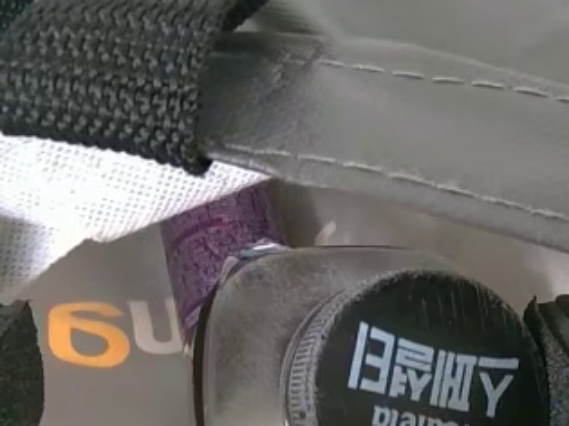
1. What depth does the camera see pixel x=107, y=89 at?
0.097 m
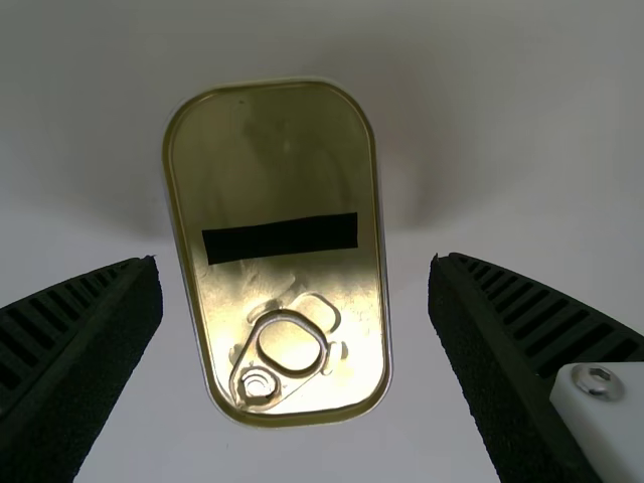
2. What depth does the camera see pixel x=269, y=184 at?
0.105 m
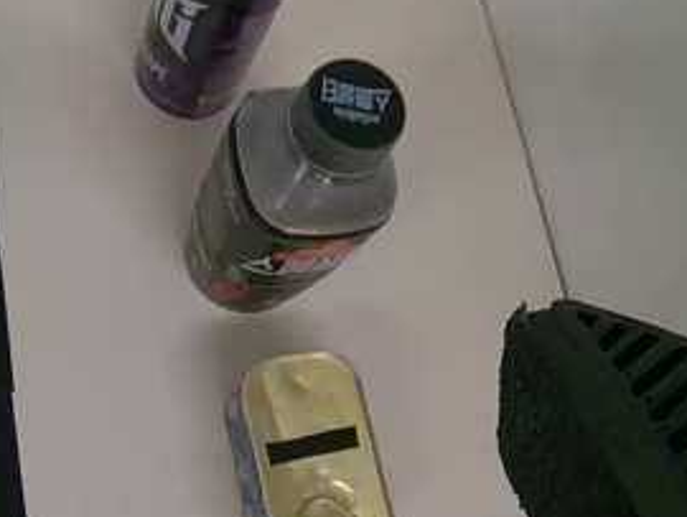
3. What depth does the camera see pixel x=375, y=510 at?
0.442 m
